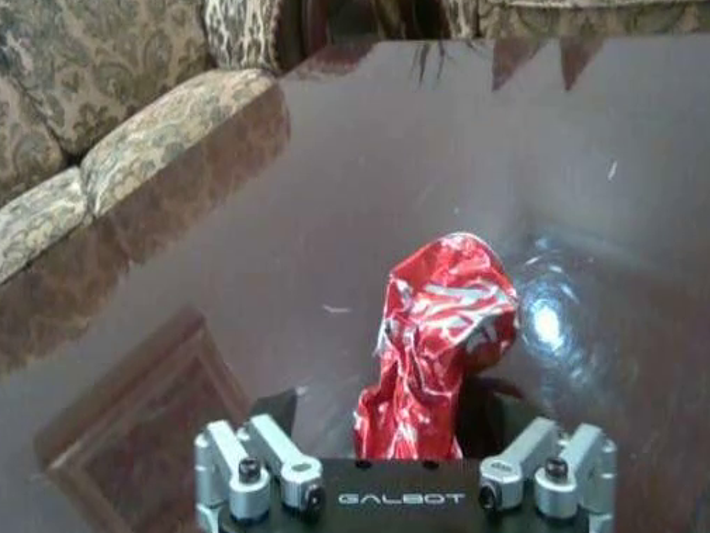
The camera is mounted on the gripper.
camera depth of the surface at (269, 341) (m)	0.325
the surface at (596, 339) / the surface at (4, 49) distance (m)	1.732
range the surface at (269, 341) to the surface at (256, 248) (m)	0.122
